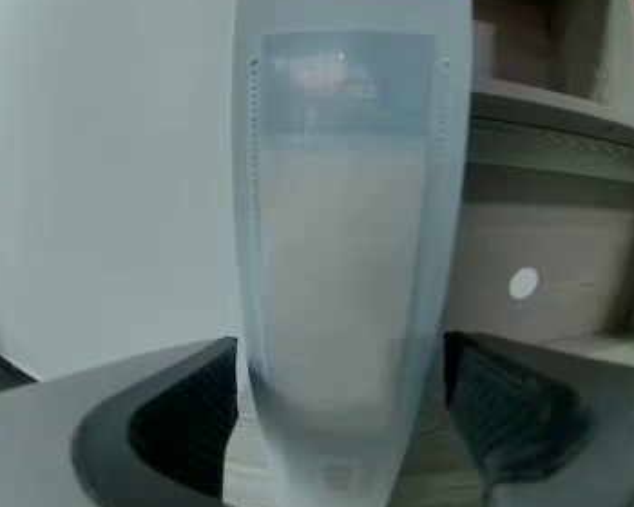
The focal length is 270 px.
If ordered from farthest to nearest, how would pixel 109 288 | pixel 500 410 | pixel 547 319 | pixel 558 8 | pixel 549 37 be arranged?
pixel 109 288
pixel 547 319
pixel 549 37
pixel 558 8
pixel 500 410

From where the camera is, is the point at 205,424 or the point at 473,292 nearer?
the point at 205,424

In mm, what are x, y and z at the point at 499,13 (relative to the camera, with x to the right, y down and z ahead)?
(221, -286, 211)

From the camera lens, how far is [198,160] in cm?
31.9

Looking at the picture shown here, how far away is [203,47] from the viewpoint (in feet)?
0.870

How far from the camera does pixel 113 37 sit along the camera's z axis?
0.266 metres

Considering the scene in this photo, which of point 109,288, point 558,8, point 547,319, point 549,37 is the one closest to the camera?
point 558,8

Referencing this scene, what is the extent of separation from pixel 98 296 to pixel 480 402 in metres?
0.570

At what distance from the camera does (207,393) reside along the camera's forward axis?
0.238 feet

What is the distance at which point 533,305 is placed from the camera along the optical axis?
0.355m

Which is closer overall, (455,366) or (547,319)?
(455,366)

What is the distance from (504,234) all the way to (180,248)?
44.6cm

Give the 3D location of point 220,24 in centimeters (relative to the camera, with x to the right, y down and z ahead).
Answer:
(-12.4, -27.2, 25.2)

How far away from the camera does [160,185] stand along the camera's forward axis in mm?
338

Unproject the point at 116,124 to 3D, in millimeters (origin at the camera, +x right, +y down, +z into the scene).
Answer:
(-288, -171, 313)

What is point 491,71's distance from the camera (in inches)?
9.48

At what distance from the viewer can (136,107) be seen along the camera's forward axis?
0.302 m

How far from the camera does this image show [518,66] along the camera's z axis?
0.232 meters

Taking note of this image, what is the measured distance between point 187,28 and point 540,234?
551mm

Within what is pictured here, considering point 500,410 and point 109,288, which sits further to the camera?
point 109,288

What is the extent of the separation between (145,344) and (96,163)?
1.038ft

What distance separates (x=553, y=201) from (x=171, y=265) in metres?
0.550

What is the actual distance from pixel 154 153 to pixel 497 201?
1.497 ft
